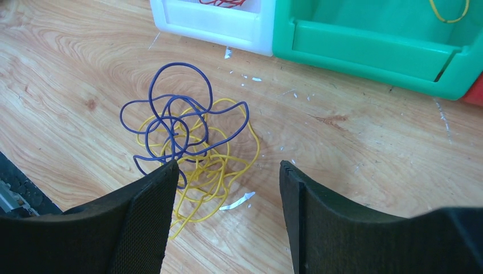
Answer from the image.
Operator: To end up at the white bin @ 237,27, should the green plastic bin @ 379,40 be nudged left or right? Return JSON.
Robot: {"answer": "left"}
Operator: After a forward step of 9 cm, would the gripper's fingertips sit beyond the green plastic bin @ 379,40? Return JSON.
Robot: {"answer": true}
Operator: Moving the gripper 20 cm ahead, are its fingertips carried past the white bin @ 237,27? Return JSON.
Robot: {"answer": true}
